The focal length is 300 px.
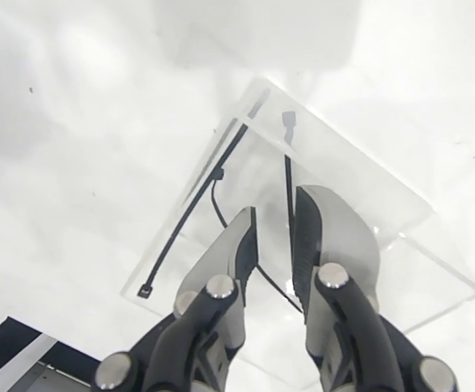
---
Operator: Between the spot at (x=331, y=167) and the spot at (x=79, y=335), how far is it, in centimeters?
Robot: Approx. 23 cm.
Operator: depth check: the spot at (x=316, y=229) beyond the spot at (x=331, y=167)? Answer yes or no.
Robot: No.
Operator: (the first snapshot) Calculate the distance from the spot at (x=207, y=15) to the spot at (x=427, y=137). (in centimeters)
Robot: Approx. 9 cm.
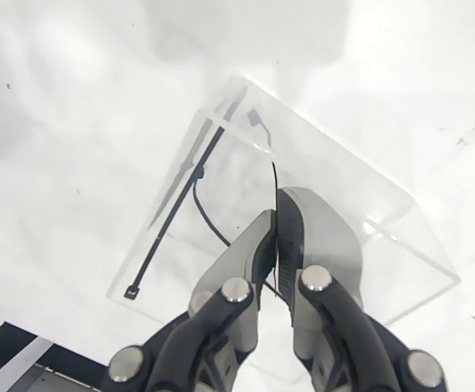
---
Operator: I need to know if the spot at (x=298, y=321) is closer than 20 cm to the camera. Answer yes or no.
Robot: Yes.
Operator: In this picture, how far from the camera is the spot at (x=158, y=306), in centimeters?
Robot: Approx. 19 cm.
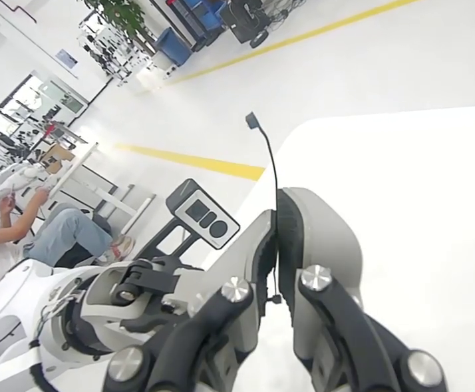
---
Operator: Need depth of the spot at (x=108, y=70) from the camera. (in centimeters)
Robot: Approx. 606 cm.
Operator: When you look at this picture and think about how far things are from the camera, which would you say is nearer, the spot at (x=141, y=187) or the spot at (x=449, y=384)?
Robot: The spot at (x=449, y=384).
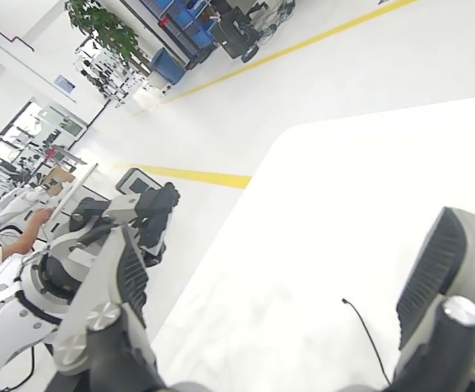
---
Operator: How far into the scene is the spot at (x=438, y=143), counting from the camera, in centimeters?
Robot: Approx. 33 cm.
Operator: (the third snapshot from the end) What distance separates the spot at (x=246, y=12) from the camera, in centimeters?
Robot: Approx. 10 cm.
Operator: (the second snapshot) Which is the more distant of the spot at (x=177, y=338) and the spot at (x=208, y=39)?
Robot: The spot at (x=208, y=39).
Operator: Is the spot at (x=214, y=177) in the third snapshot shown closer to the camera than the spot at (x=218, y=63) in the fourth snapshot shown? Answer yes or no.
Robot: Yes.
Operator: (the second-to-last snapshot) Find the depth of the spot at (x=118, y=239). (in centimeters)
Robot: Approx. 275 cm.
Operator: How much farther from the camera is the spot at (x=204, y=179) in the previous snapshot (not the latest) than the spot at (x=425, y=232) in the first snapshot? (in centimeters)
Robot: 227 cm.
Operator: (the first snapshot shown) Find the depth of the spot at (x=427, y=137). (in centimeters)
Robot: Approx. 10 cm.
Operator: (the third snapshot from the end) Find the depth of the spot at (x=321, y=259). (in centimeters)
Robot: Approx. 9 cm.
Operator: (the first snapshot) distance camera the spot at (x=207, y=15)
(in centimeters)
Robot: Approx. 10 cm.
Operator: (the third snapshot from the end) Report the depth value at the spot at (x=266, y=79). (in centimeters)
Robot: Approx. 11 cm.
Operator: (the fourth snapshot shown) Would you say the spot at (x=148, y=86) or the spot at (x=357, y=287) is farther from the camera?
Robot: The spot at (x=148, y=86).
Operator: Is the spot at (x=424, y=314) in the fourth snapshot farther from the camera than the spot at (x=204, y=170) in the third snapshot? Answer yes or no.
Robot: No.
